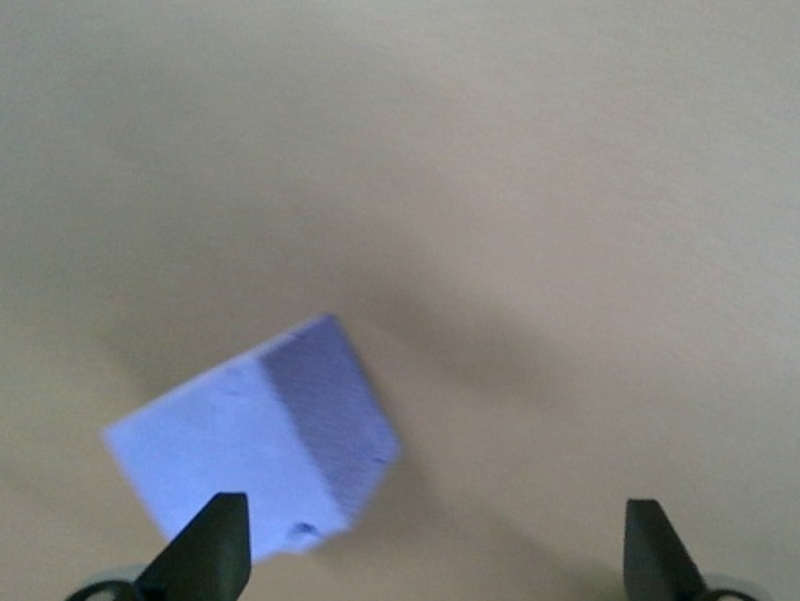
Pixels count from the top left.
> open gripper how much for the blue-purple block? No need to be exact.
Approximately 8 cm
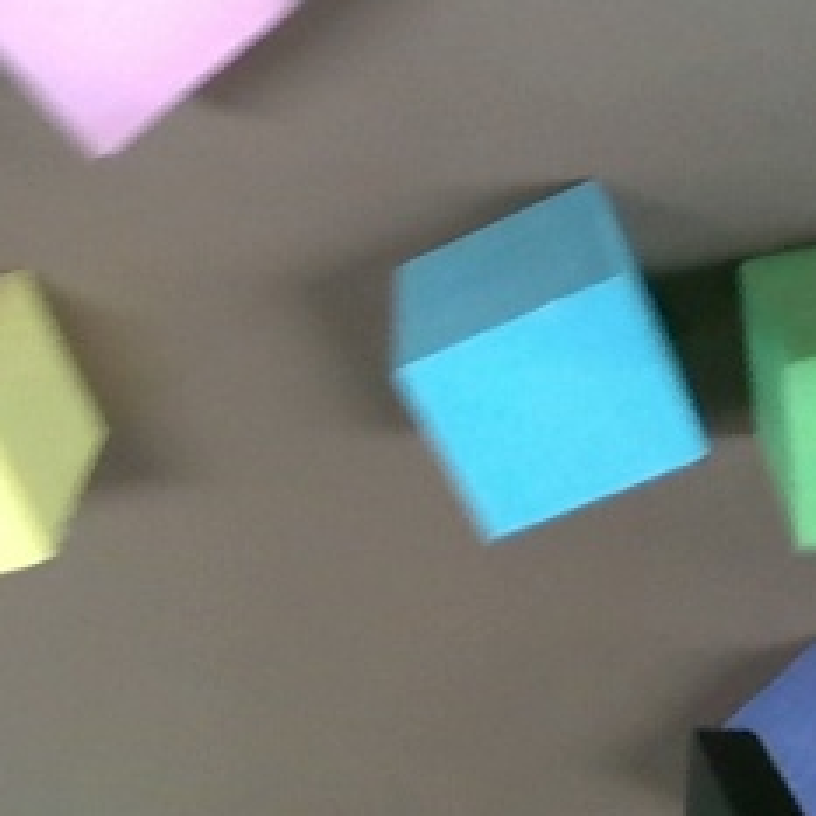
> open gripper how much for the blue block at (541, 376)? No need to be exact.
Approximately 7 cm
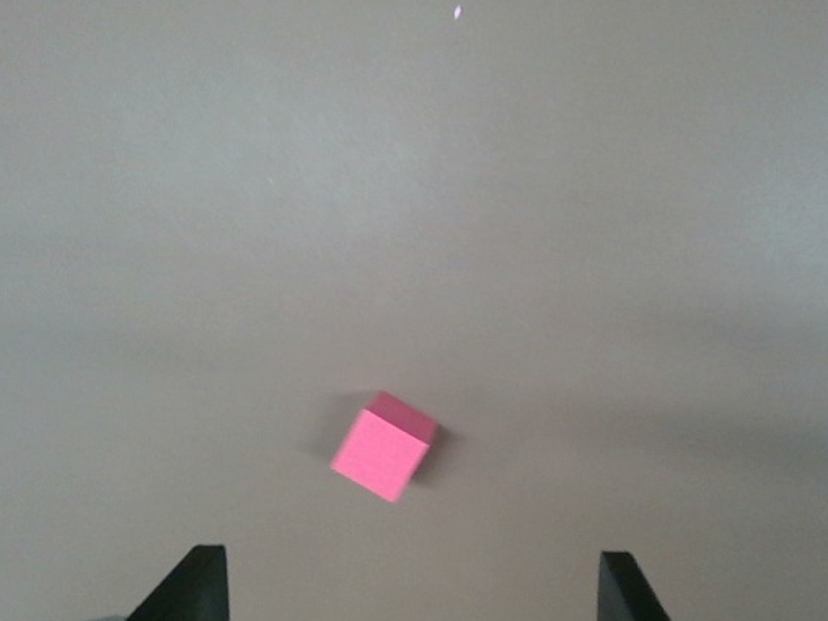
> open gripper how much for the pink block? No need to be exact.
Approximately 6 cm
